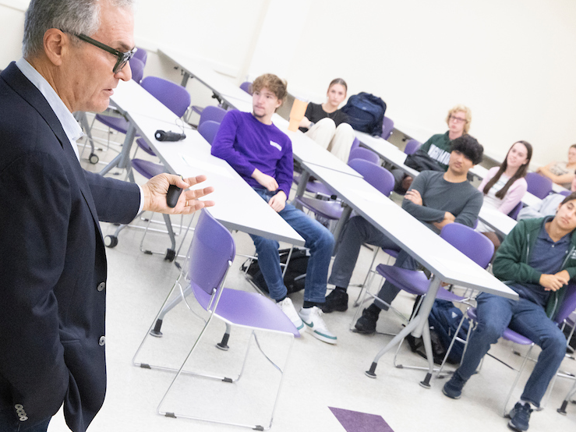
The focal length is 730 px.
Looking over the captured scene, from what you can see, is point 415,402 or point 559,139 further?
point 559,139

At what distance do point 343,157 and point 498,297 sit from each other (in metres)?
2.36

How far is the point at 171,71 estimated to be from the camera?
8298 millimetres

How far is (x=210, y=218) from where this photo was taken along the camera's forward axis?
2.91m

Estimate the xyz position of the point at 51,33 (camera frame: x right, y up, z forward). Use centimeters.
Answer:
(-36, 28, 112)

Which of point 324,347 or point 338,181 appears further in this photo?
point 338,181

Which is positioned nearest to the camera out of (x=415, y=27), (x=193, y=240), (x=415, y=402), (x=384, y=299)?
(x=193, y=240)

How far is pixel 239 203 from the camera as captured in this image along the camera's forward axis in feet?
11.6

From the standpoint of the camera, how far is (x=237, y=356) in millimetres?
3514

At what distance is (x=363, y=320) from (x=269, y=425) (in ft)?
4.85

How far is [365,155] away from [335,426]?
9.99 ft

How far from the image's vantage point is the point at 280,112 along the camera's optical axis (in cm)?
839

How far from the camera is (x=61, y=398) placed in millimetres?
1188

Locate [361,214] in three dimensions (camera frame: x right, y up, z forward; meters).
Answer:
(0.42, 0.01, 4.12)

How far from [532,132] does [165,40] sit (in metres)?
5.11

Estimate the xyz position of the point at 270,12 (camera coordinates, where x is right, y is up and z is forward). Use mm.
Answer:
(-197, 2258, 8128)

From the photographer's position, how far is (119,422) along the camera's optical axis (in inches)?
104

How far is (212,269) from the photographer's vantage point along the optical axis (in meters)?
2.85

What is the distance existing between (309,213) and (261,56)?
3.03m

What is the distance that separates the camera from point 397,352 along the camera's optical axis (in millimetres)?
4244

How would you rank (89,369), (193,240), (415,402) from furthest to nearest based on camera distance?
(415,402), (193,240), (89,369)

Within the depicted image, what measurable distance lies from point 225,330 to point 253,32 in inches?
212

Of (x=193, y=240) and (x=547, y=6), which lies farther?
(x=547, y=6)
